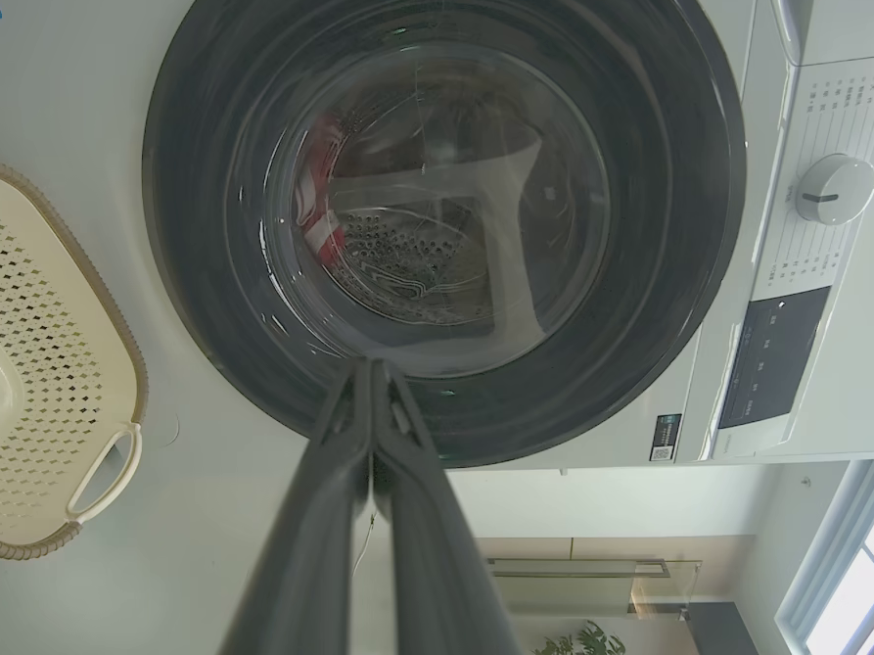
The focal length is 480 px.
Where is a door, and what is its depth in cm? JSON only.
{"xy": [192, 244], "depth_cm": 37.9}
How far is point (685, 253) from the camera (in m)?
0.34
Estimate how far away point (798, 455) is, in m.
0.47
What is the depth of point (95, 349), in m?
0.45
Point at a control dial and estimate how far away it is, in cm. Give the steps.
Pixel: (832, 189)
Edge pixels: (822, 223), (847, 155)
Apparent span = √((847 - 822)² + (223 - 155)²) = 72 px
Actual span ≈ 4.8 cm
Distance = focal length · actual span / apparent span = 480 · 4.8 / 72 = 32.0 cm
